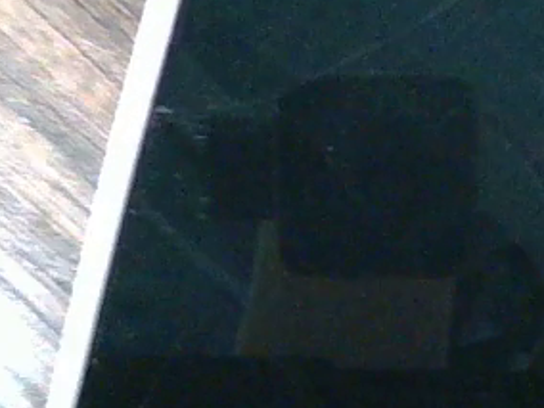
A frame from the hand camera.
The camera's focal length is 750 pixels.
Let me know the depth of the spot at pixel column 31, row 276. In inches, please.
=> 3.7 inches
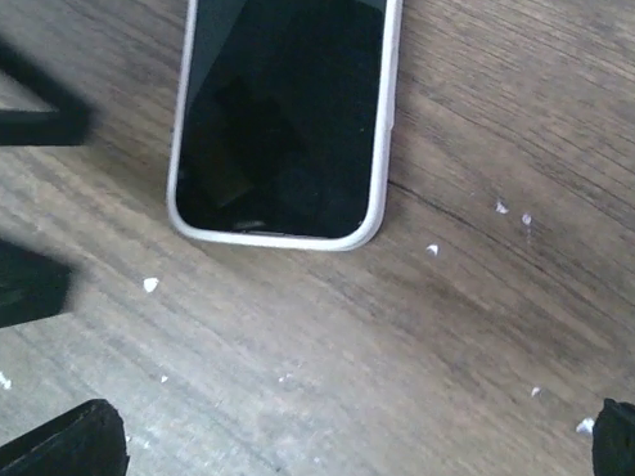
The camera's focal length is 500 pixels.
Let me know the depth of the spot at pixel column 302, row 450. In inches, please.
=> 6.6 inches
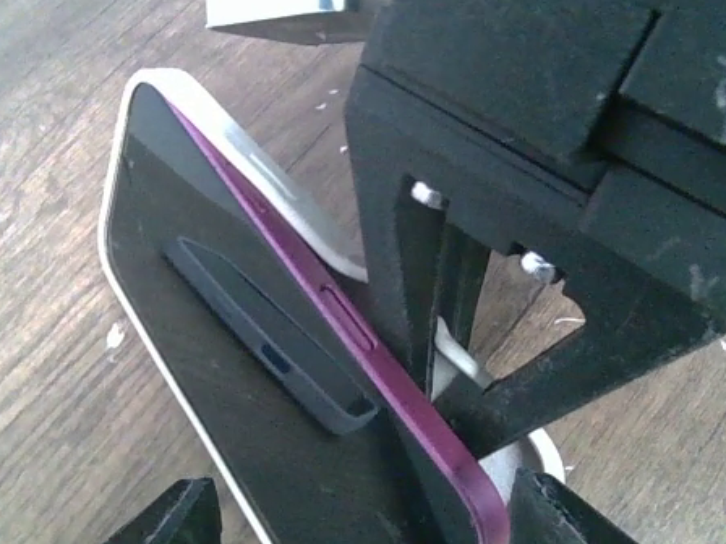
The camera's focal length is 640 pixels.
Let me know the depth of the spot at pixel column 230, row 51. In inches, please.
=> 11.1 inches
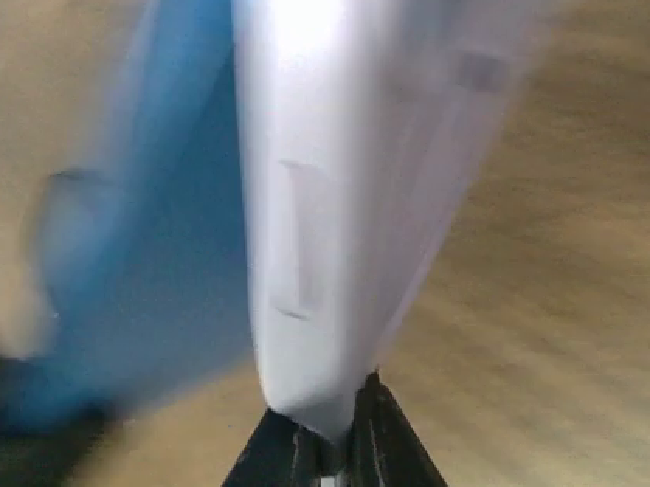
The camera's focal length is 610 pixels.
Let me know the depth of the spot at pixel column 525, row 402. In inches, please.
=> 7.0 inches
